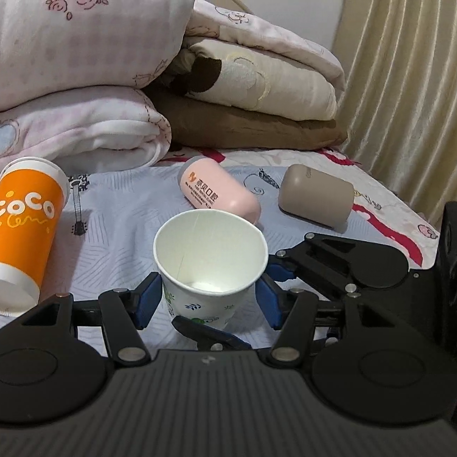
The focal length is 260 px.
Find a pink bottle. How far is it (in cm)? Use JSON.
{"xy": [204, 181], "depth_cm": 30.7}
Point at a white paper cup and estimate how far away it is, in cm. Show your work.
Pixel: (210, 256)
Endpoints: (193, 319), (221, 210)
Apparent size = √((221 − 193)² + (319 − 210)²) = 113 px
True size ≈ 7.1 cm
Depth = focal length × true size ÷ apparent size = 260 × 7.1 ÷ 113 = 16.3 cm
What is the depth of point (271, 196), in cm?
42.0
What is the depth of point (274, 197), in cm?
42.0
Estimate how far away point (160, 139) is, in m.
0.41
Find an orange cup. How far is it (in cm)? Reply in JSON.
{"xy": [30, 197], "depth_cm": 18.7}
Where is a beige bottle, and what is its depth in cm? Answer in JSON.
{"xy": [311, 194], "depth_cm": 34.7}
